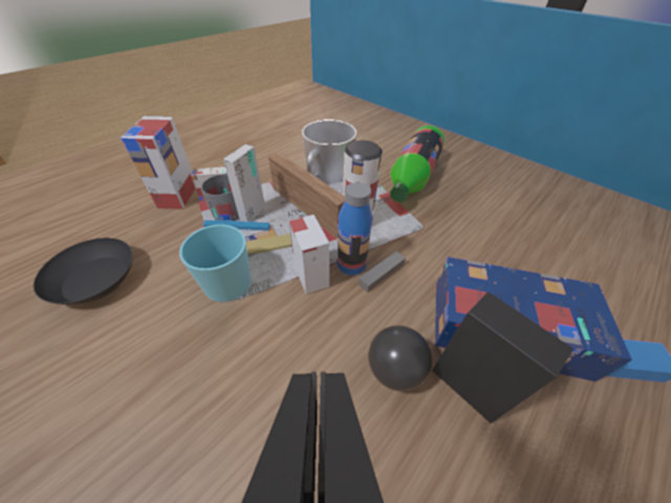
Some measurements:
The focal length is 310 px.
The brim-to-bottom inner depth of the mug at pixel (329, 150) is 84 millimetres.
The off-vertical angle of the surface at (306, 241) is 89°.
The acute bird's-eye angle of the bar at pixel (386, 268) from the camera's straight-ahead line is 47°.
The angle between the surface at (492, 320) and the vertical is 89°.
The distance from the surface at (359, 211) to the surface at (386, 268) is 110 millimetres.
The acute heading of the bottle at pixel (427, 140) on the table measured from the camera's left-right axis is 65°.
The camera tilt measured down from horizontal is 47°.
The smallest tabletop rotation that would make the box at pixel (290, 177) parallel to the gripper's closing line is 49°.
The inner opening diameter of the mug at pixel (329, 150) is 96 millimetres.
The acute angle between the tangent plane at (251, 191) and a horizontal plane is 90°.
